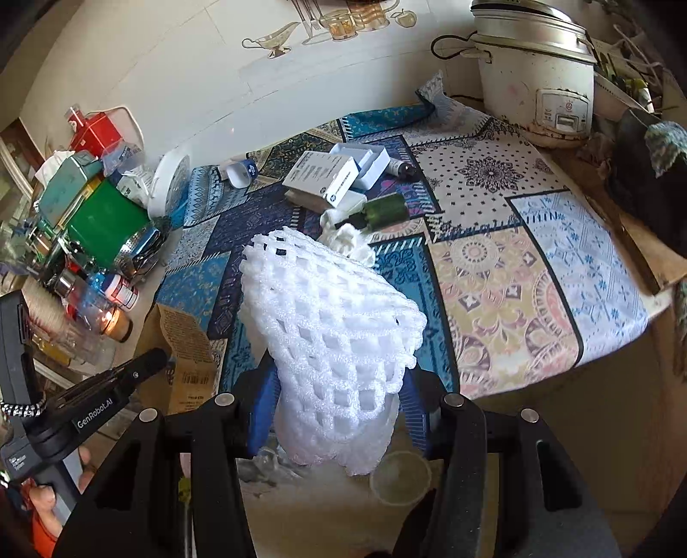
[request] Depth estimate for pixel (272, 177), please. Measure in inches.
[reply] 21.2
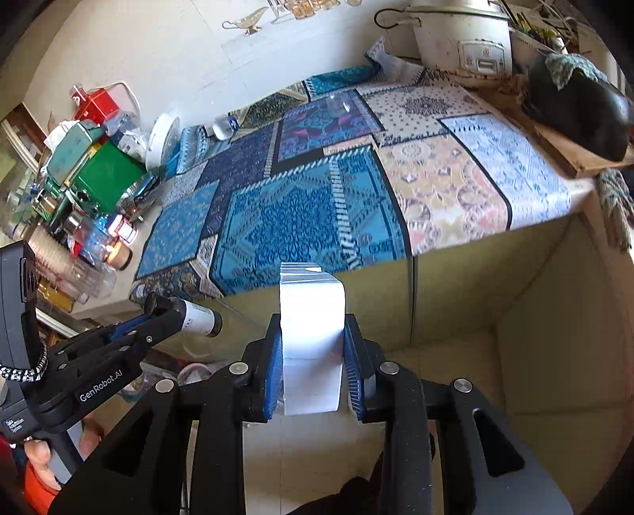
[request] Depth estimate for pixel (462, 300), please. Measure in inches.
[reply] 18.1
